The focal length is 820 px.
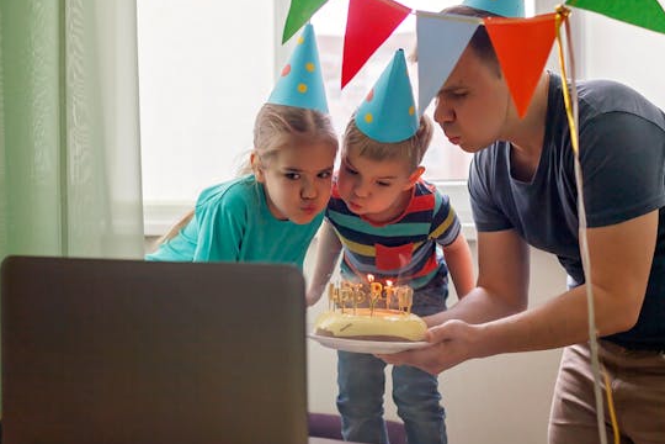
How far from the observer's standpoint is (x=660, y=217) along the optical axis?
1.38m

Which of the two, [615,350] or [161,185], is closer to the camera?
[615,350]

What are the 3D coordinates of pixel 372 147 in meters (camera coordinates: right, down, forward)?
(0.09, -0.16, 1.81)

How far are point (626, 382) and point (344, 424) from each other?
78 centimetres

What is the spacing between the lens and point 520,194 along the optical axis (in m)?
1.46

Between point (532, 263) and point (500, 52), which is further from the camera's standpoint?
point (532, 263)

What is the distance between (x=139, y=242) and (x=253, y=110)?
803 mm

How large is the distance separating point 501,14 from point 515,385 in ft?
3.47

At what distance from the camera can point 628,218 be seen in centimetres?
126

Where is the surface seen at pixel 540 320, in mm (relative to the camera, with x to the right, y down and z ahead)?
(341, 161, 1371)

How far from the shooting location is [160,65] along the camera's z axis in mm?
2321

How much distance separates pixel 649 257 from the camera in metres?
1.28

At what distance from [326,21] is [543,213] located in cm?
108

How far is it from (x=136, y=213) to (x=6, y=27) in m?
0.42

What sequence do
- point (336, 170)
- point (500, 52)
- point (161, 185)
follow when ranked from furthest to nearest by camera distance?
point (161, 185) > point (336, 170) > point (500, 52)

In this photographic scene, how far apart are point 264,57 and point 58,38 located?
2.69 feet

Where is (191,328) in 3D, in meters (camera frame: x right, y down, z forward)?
(-0.13, 0.10, 0.76)

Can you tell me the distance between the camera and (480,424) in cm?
209

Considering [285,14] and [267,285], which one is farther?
[285,14]

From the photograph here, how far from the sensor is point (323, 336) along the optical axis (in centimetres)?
145

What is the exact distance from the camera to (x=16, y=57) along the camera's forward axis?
152cm

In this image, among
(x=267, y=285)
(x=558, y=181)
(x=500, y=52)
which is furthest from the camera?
(x=558, y=181)

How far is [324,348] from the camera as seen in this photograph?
2.18 meters
